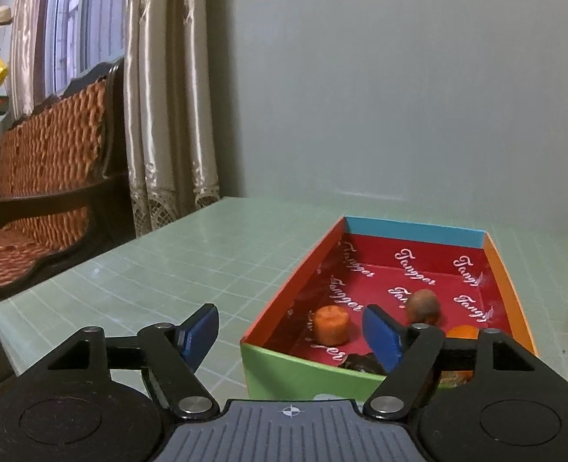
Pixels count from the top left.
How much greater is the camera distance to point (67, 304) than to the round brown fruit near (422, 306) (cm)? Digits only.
4.9
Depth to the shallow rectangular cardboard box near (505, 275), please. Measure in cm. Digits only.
21.9
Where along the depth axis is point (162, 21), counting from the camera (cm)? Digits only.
58.1
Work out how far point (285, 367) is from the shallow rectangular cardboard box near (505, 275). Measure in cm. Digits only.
19.1
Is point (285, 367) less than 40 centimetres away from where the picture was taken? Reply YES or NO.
YES
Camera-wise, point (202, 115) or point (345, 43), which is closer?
point (345, 43)
